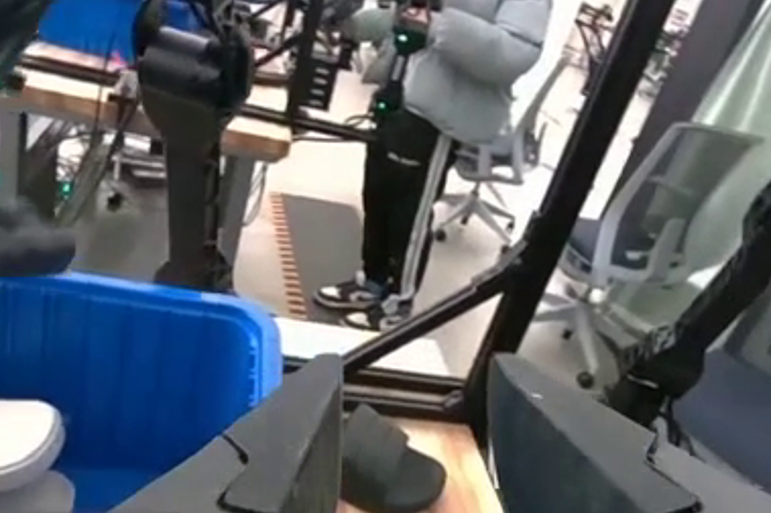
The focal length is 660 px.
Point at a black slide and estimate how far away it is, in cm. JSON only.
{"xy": [393, 479], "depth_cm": 67.6}
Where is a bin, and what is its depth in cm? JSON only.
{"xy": [153, 359], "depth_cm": 57.3}
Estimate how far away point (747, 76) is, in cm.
276.5
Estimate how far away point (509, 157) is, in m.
3.571
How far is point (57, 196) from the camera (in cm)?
233.9
